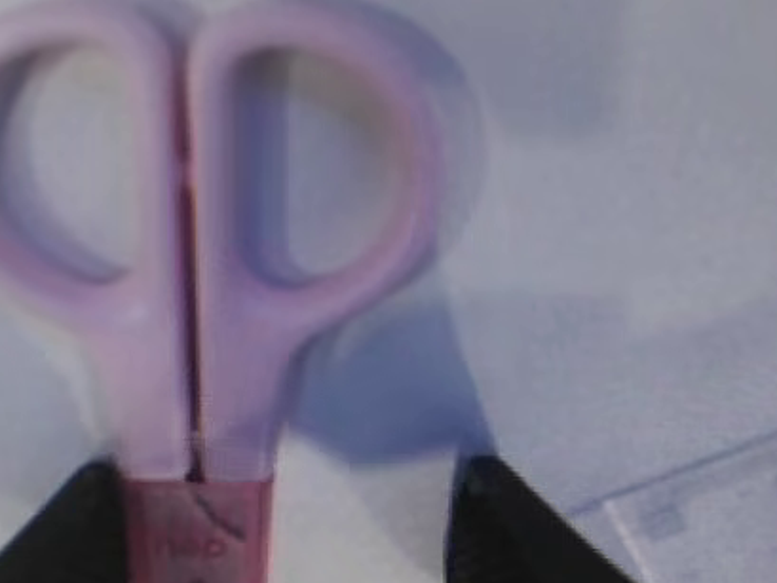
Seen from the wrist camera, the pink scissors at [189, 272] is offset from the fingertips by 0.4in left.
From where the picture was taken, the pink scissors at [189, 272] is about 4.1in away.
